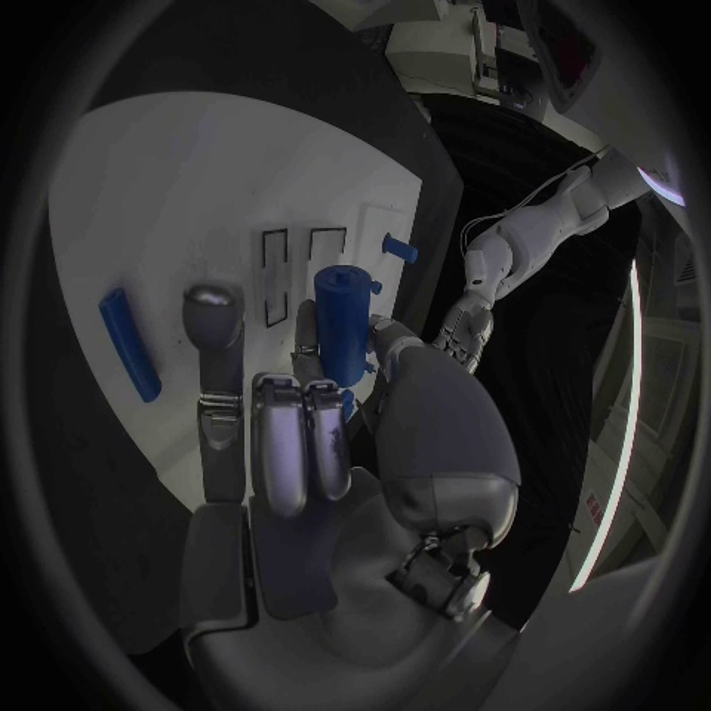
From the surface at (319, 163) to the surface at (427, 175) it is 0.256 m.
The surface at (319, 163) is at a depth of 0.127 m.
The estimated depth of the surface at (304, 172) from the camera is 0.121 m.
